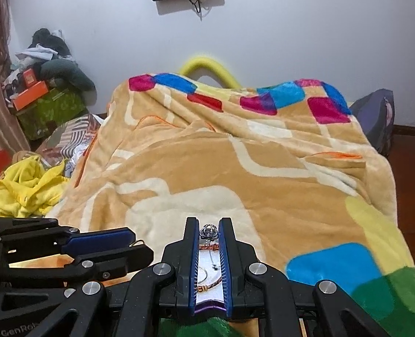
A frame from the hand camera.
* **foreground pick, the point at (128, 136) vs the point at (99, 198):** the point at (99, 198)
* **depth at the point at (343, 219):** 23.6 centimetres
* **the point at (178, 88) camera distance:** 66.4 centimetres
* **the point at (188, 75) observed depth:** 135.4 centimetres
* **more distant of the point at (62, 7) / the point at (329, 254):** the point at (62, 7)
